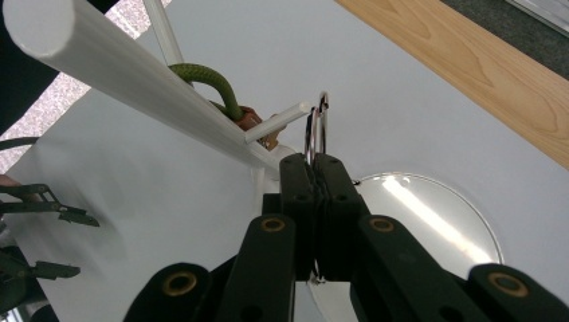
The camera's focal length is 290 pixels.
<question>Depth check: which is nearer the camera, the spot at pixel [108, 75] or the spot at pixel [232, 137]?</question>
<answer>spot at pixel [108, 75]</answer>
<question>Depth check: which is nearer the camera, the spot at pixel [396, 150] or the spot at pixel [102, 124]?</question>
<answer>spot at pixel [396, 150]</answer>
<question>Depth check: which is nearer the camera, the spot at pixel [112, 200] or the spot at pixel [524, 236]?</question>
<answer>spot at pixel [524, 236]</answer>
<question>Depth reading at the spot at pixel [369, 144]? Answer in mm. Leave out the unit.</question>
<answer>301</answer>
<question>Any idea how far the spot at pixel [232, 137] is from the spot at pixel [369, 144]? Answer in mm. Leave out the unit.</question>
<answer>179</answer>
